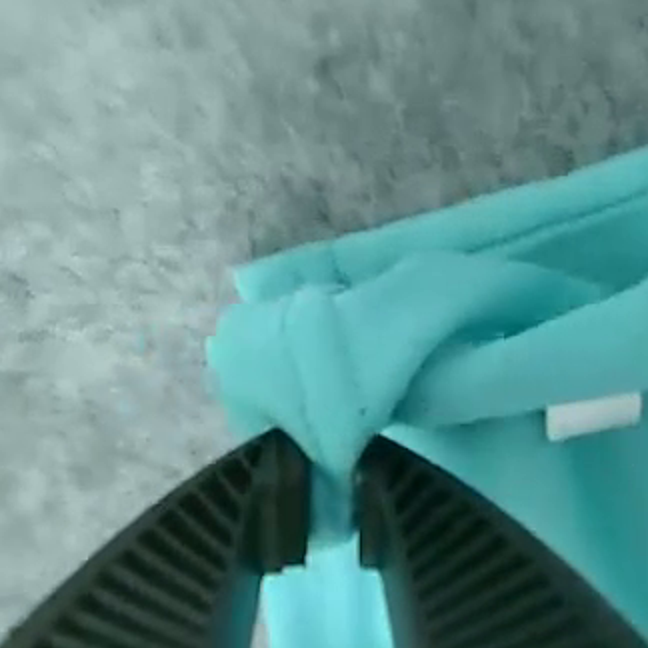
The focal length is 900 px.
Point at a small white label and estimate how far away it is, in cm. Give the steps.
Location: (595, 417)
Endpoints: (545, 425), (641, 409)
Size in the image = √((641 − 545)² + (425 − 409)²) = 97 px
Actual size ≈ 1.6 cm
Depth = focal length × actual size / size in the image = 900 × 1.6 / 97 = 14.8 cm
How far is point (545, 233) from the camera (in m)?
0.148
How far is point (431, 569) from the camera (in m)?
0.101
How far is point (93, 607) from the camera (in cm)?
9.3
